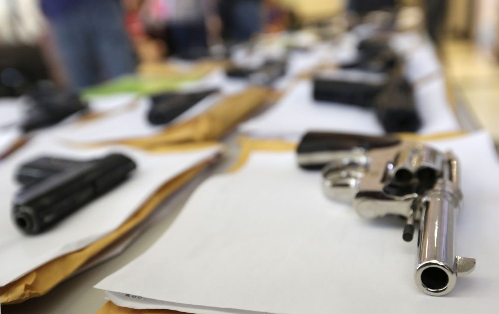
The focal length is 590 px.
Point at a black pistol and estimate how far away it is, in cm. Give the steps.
Location: (63, 187)
Endpoints: (12, 211), (131, 159)
Size in pixels = √((131 − 12)² + (211 − 159)²) = 130 px
Physical size ≈ 10.3 cm
Depth = focal length × physical size / size in pixels = 590 × 10.3 / 130 = 46.7 cm
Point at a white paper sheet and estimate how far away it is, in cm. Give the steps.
Location: (344, 115)
Endpoints: (239, 127), (450, 109)
Size in pixels = √((450 − 239)² + (127 − 109)²) = 212 px
Physical size ≈ 22.5 cm
Depth = focal length × physical size / size in pixels = 590 × 22.5 / 212 = 62.6 cm
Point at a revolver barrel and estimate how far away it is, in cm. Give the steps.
Location: (439, 237)
Endpoints: (436, 294), (447, 155)
Size in pixels = √((447 − 436)² + (294 − 155)²) = 139 px
Physical size ≈ 8.0 cm
Depth = focal length × physical size / size in pixels = 590 × 8.0 / 139 = 34.0 cm
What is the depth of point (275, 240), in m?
0.392
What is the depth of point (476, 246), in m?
0.364
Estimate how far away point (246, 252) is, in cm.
38.3
